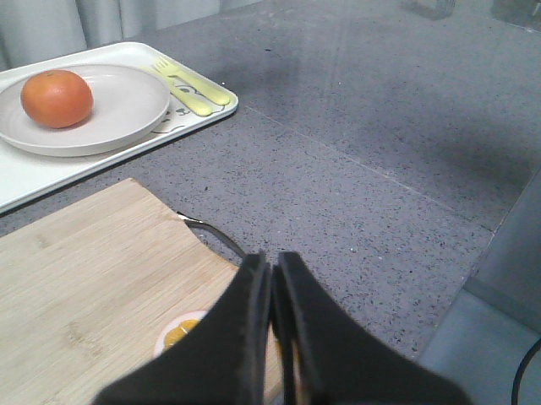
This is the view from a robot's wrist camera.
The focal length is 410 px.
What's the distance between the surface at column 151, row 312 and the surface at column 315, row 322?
24.4 cm
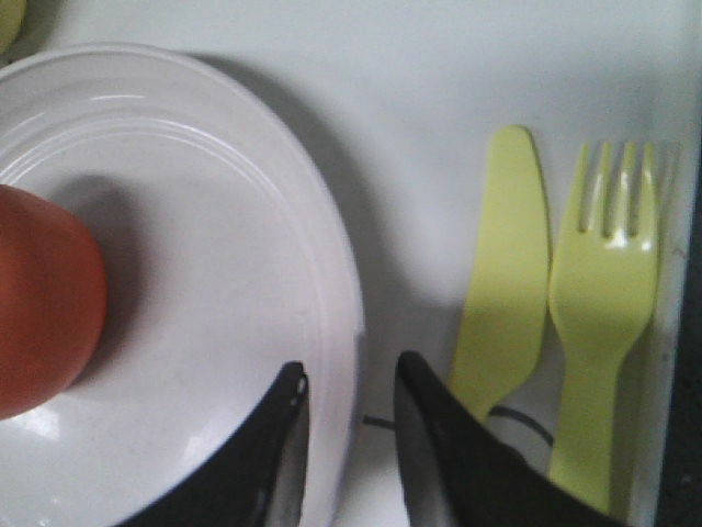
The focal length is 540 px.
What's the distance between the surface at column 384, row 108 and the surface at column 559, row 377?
9.6 cm
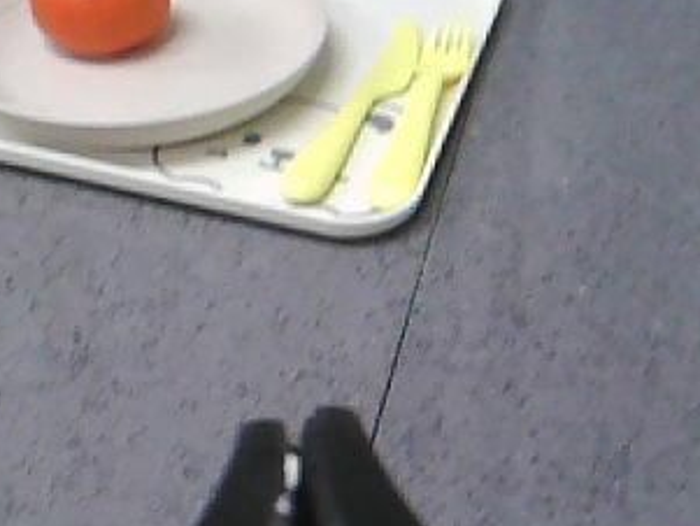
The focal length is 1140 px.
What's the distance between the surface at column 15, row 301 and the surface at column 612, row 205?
25.9 cm
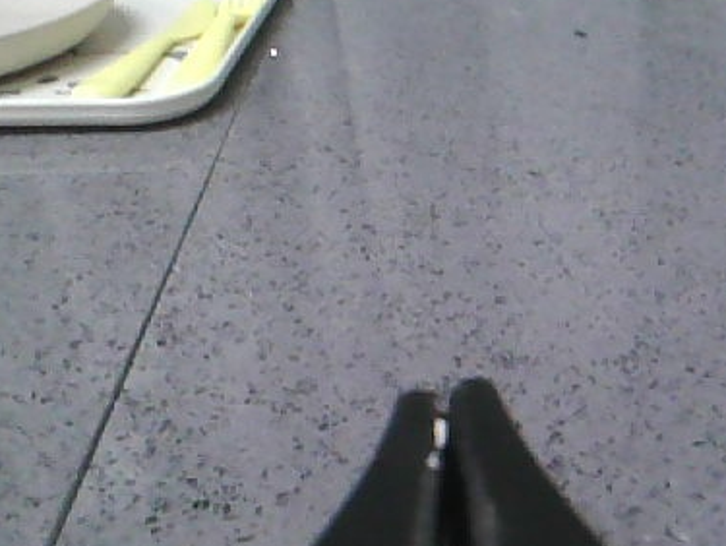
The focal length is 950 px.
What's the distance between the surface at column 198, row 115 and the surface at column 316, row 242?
13.3 cm
